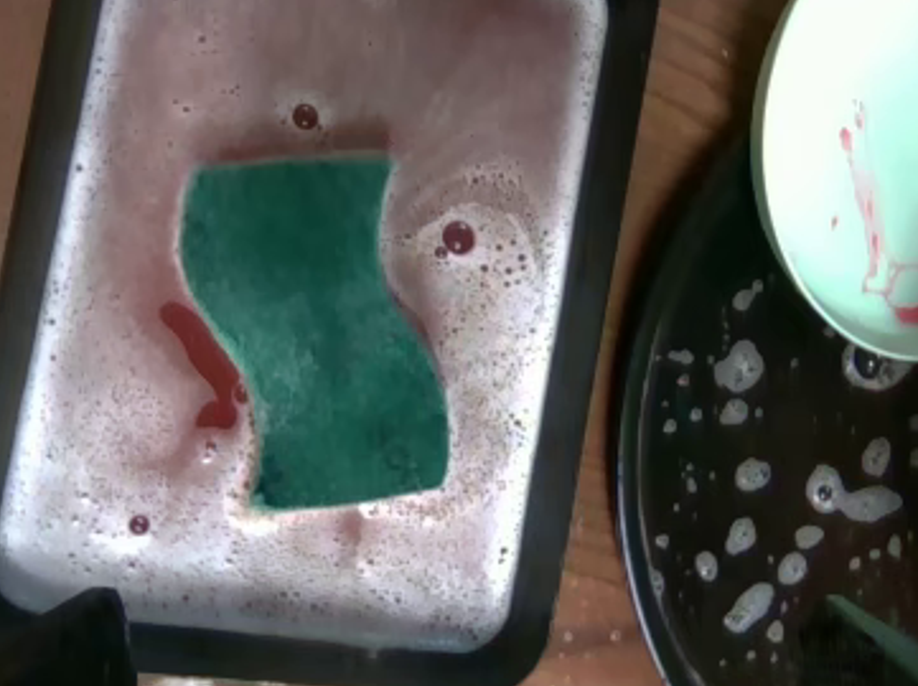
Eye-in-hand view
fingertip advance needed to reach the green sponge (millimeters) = 172
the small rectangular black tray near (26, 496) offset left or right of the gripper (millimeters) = left: 141
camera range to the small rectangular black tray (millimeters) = 266
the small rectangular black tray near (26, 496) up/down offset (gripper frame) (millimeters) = down: 89
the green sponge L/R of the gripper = left
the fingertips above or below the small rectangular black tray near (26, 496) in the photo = below
